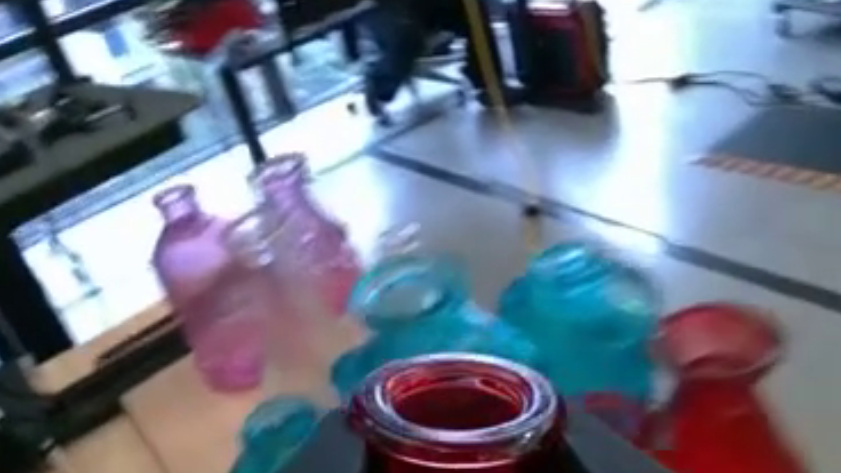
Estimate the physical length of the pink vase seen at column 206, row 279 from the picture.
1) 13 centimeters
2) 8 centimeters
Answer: 1
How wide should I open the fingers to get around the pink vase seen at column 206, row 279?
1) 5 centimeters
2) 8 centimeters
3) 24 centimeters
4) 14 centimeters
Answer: 1
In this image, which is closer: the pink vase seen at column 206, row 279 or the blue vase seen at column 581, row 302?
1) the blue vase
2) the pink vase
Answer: 1
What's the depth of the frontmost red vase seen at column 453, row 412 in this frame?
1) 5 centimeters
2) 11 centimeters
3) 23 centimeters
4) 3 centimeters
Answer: 2
